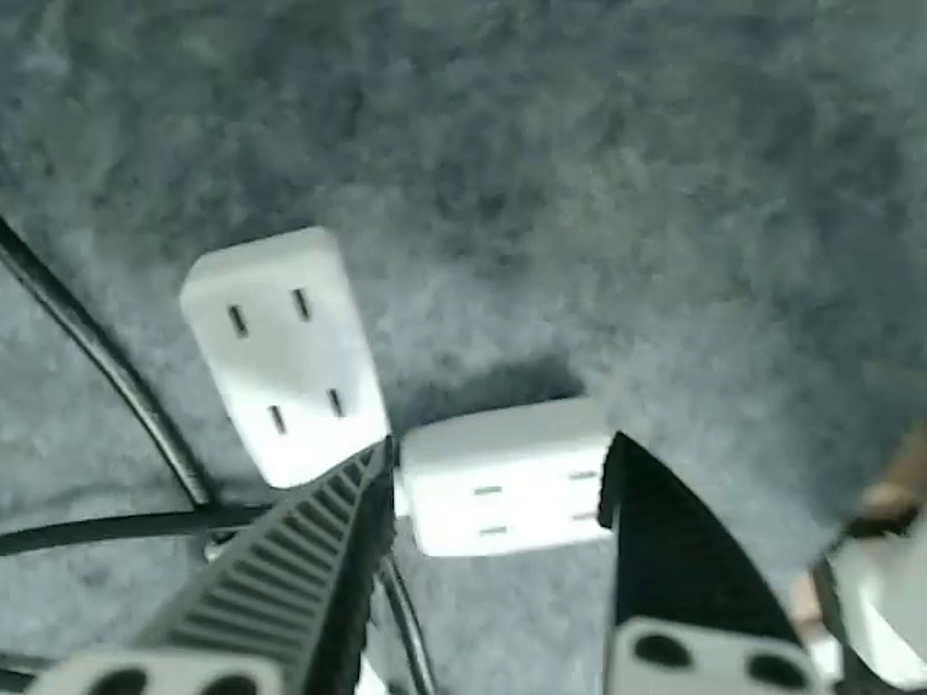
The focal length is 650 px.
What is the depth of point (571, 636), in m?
0.203
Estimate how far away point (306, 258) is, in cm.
14.0
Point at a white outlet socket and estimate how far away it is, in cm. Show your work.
Position in the image: (500, 491)
Endpoints: (495, 411), (517, 552)
Span in the image = sqrt((517 - 495)**2 + (552 - 411)**2) = 143 px
Actual span ~ 3.8 cm
Distance = focal length * actual span / span in the image = 650 * 3.8 / 143 = 17.3 cm
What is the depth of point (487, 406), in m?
0.164
